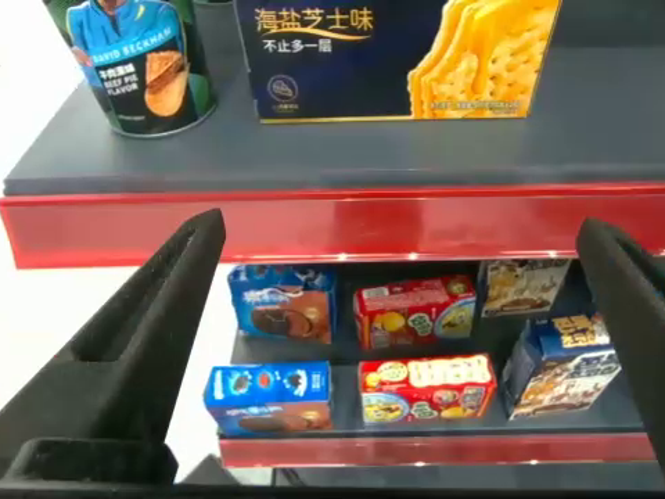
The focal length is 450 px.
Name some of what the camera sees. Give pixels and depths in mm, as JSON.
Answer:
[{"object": "navy cracker box", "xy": [398, 56], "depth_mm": 257}, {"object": "green chip can", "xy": [143, 63], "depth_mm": 257}]

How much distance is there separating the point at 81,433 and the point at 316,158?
8.46 inches

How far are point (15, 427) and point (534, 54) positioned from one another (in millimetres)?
289

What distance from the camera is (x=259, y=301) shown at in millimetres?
617

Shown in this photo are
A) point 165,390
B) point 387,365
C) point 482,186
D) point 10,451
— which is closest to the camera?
point 10,451

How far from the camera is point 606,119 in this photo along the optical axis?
28.4 centimetres

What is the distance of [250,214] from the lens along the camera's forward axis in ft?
0.830

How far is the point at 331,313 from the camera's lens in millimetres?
612

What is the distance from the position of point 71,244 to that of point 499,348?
0.549 m

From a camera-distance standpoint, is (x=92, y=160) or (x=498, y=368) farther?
(x=498, y=368)

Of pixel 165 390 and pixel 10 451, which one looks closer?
pixel 10 451

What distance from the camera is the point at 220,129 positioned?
28.8 cm

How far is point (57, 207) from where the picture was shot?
0.835ft

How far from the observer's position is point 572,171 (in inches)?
9.96

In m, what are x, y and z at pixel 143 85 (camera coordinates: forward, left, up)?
(0.265, 0.107, 0.093)

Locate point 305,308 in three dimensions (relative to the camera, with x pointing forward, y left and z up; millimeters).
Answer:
(609, 35, -79)

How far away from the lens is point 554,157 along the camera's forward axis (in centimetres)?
26.2

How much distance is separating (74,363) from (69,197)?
0.679 ft
